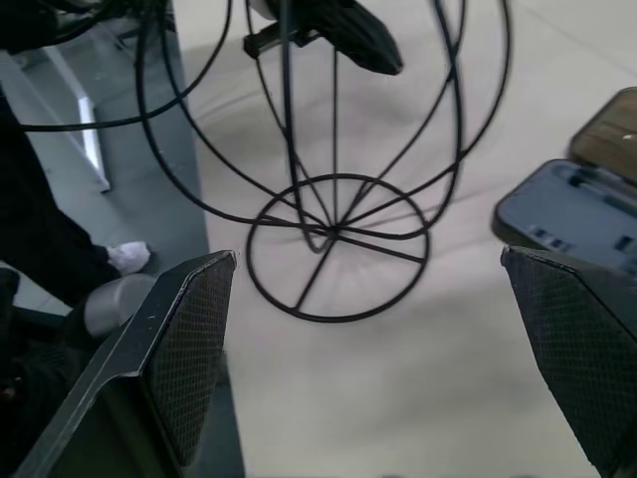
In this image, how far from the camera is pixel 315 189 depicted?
30.3 cm

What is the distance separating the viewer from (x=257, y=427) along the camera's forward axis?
0.200m

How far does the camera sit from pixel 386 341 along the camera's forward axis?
0.221 meters

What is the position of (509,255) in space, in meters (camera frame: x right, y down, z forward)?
(0.050, 0.004, 0.101)

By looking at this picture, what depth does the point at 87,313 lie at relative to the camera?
1.349ft

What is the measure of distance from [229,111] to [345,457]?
31.7 centimetres

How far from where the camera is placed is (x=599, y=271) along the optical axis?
74 millimetres

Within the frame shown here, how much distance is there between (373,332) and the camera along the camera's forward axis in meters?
0.225

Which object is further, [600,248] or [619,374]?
[600,248]

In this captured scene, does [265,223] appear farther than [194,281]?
Yes

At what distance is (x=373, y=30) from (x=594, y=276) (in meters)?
0.230

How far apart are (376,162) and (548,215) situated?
127 millimetres

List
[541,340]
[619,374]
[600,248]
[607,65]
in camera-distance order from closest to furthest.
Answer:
1. [619,374]
2. [541,340]
3. [600,248]
4. [607,65]

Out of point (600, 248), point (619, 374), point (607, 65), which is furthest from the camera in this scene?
point (607, 65)

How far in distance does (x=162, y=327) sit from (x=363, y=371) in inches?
6.55

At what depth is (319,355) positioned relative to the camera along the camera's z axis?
0.221m

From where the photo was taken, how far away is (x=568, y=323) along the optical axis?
0.247ft

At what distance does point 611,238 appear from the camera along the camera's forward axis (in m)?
0.229

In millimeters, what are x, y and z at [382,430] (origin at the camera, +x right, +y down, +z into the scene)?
(33, 94, 192)

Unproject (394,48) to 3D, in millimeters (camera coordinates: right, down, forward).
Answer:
(53, -127, 260)

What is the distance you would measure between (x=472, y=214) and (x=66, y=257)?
3.487 ft

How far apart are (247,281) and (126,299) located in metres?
0.221

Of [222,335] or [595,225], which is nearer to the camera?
[222,335]
